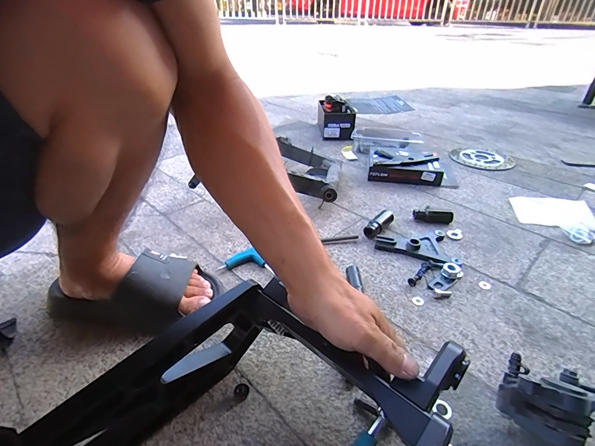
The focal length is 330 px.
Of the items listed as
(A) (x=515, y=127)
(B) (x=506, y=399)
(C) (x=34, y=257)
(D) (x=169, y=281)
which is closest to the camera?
(B) (x=506, y=399)

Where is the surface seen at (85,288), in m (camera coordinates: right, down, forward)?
(-0.286, 0.088, 0.449)

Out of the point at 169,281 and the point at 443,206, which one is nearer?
the point at 169,281

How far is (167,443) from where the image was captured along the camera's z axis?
0.342 meters

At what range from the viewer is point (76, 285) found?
0.454 metres

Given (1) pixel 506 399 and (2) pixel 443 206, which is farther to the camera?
(2) pixel 443 206

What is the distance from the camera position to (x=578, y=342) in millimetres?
441

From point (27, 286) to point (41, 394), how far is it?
21.8 centimetres

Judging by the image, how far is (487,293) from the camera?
0.516m

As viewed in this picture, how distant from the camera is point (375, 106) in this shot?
1112 mm

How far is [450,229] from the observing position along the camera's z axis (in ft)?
2.176

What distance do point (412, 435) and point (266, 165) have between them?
0.250 m

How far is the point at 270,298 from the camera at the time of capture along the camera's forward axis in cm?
36.8

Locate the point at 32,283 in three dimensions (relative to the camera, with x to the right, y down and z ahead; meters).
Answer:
(-0.422, 0.097, 0.530)

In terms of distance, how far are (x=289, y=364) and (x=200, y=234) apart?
13.04 inches

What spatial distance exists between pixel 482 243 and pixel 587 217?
0.253 metres

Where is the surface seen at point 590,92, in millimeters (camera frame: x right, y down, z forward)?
(1470, -655, 1671)

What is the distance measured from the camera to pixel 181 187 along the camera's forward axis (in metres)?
0.807

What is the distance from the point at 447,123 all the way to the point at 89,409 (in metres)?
1.306

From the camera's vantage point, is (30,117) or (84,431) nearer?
(30,117)

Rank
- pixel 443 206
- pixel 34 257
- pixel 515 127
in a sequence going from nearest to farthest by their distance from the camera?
pixel 34 257, pixel 443 206, pixel 515 127

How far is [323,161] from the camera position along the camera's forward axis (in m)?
0.851

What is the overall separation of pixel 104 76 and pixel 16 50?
0.045 meters
